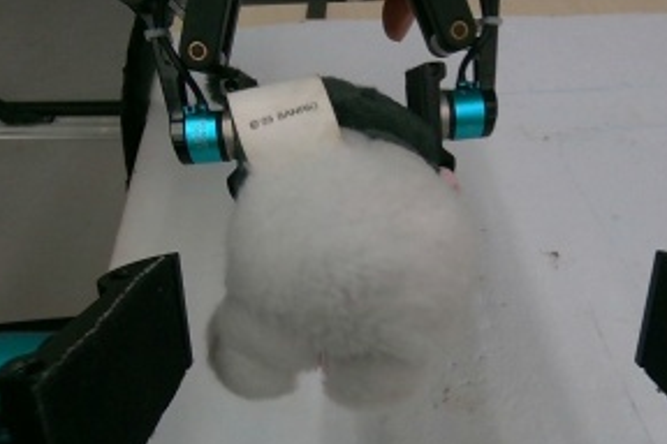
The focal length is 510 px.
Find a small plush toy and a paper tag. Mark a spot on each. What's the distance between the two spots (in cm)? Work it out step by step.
Small plush toy: pixel (346, 304), depth ~ 8.2 cm
Paper tag: pixel (281, 112), depth ~ 8.9 cm
Gap across the image ~ 3.5 cm
Depth gap = 8.9 - 8.2 = 0.7 cm
Straight-line distance = sqrt(gap across the image**2 + depth gap**2) = sqrt(3.5**2 + 0.7**2) = 3.6 cm
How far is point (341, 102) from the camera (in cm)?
13.7
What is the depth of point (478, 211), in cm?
32.2
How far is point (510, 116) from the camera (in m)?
0.390
